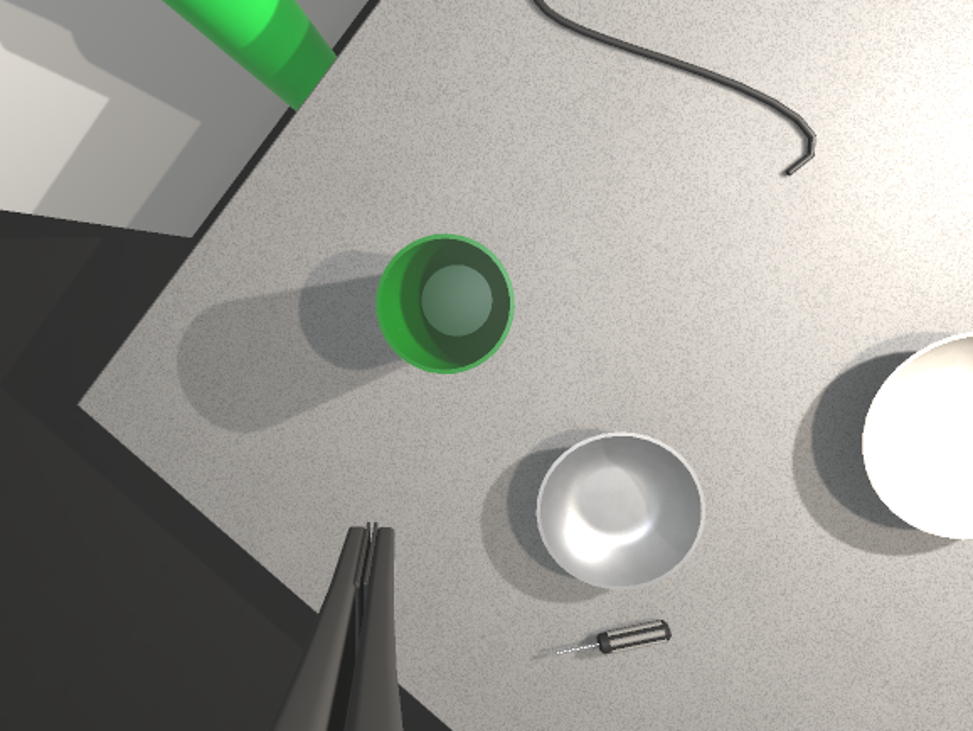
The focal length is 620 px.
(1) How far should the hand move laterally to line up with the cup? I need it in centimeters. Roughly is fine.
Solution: From here, 2 cm to the right.
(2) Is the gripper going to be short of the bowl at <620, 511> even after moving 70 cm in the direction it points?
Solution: nope
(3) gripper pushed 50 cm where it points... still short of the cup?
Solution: nope
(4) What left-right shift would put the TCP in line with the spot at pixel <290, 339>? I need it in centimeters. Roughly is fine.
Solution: 11 cm to the left, approximately.
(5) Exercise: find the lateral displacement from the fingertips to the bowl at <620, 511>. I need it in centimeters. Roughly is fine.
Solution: 16 cm to the right, roughly.
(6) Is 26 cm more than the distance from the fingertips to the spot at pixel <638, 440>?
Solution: nope
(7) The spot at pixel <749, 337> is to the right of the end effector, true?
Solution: yep
